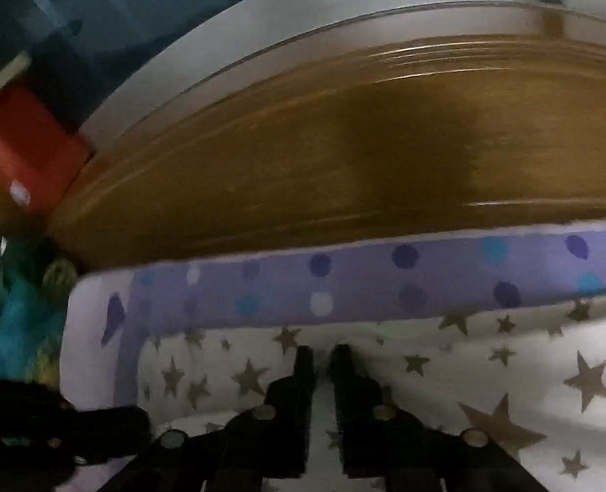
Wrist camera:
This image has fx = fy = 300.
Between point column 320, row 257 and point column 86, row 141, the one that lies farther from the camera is point column 86, row 141.
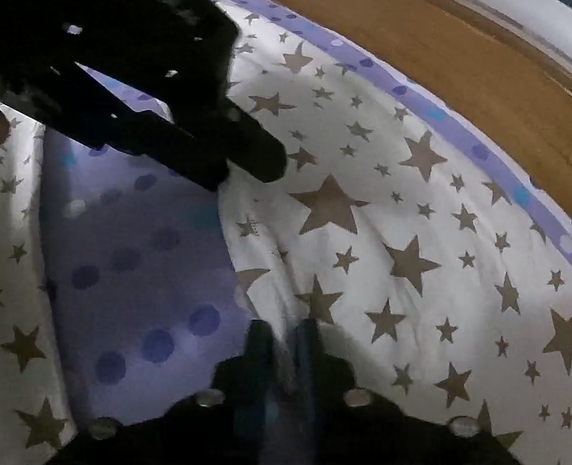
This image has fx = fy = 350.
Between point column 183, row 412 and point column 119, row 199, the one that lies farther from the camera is point column 119, row 199.
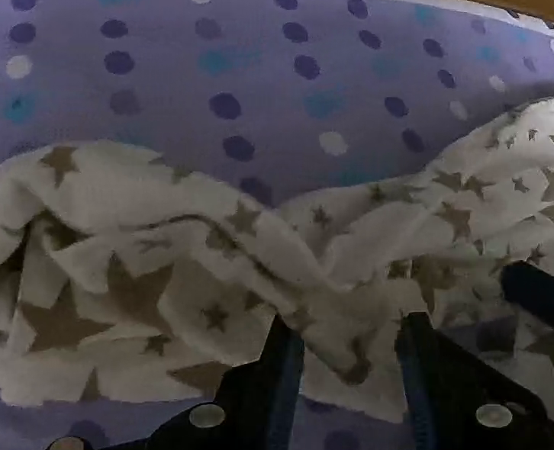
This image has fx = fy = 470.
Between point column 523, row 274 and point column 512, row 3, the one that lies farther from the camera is point column 512, row 3.
